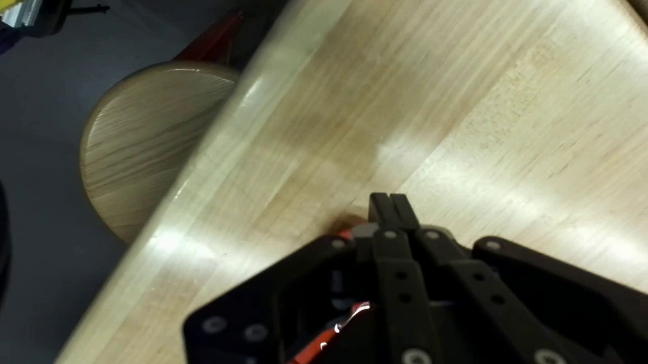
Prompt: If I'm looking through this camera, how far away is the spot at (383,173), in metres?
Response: I'd estimate 0.196 metres.

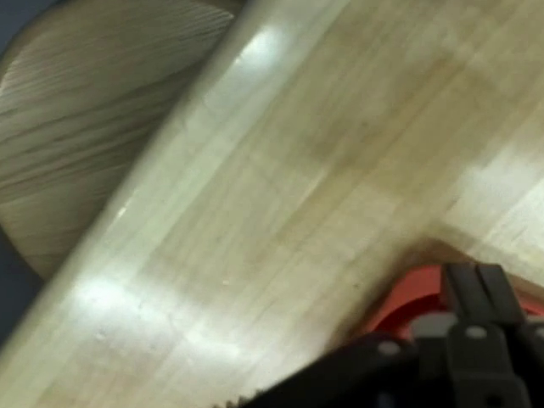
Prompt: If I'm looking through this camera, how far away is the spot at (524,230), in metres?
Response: I'd estimate 0.189 metres.

